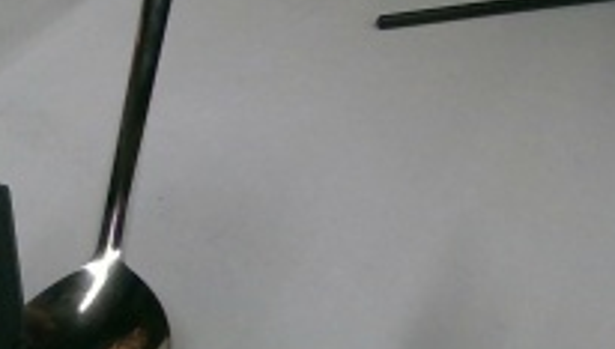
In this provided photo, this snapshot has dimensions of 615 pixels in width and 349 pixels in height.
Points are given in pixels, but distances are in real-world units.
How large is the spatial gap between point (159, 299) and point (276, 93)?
83 mm

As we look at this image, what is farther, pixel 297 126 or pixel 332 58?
pixel 332 58

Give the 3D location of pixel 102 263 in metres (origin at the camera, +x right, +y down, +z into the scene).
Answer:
(-0.047, 0.020, 0.146)

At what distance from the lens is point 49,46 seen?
19.9 centimetres

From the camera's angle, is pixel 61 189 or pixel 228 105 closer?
pixel 61 189

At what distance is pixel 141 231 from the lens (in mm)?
161

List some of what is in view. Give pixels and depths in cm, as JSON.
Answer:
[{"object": "spoon", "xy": [94, 317], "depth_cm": 12.5}]

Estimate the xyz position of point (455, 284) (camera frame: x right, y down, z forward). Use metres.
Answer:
(0.037, 0.027, 0.164)

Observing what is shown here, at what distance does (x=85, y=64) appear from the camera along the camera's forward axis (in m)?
0.20

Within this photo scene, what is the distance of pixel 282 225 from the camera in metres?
0.17

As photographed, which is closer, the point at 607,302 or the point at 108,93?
the point at 607,302

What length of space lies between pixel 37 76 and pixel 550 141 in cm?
15.7

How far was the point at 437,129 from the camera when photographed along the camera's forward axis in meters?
0.20

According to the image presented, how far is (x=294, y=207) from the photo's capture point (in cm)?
17.2

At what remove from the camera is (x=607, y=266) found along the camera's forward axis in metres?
0.17

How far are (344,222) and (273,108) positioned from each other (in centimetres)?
4.5

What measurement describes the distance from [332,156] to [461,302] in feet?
0.18

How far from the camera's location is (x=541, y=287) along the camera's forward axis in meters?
0.17
